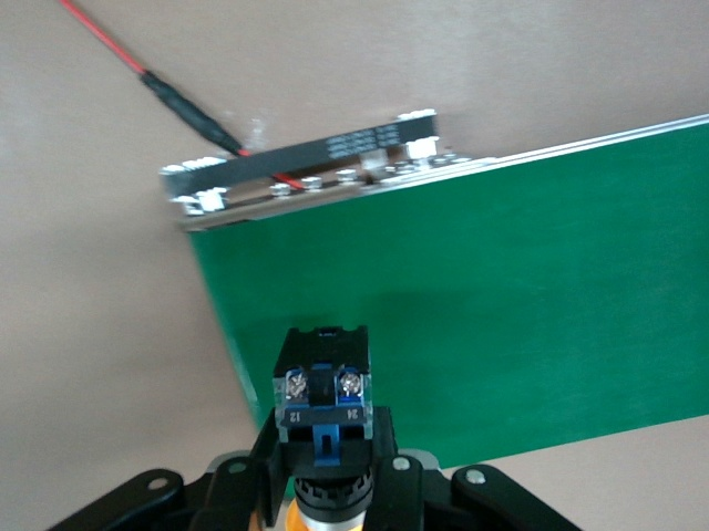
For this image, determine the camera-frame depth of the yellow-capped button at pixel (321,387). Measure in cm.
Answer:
12.4 centimeters
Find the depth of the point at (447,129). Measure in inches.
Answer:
9.3 inches
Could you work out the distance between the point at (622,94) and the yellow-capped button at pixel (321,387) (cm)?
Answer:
23.2 centimeters
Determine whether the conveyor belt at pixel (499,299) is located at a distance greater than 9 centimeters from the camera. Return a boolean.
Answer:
true
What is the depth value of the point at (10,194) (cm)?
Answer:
23.4 centimeters
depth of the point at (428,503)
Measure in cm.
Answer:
10.7 centimeters
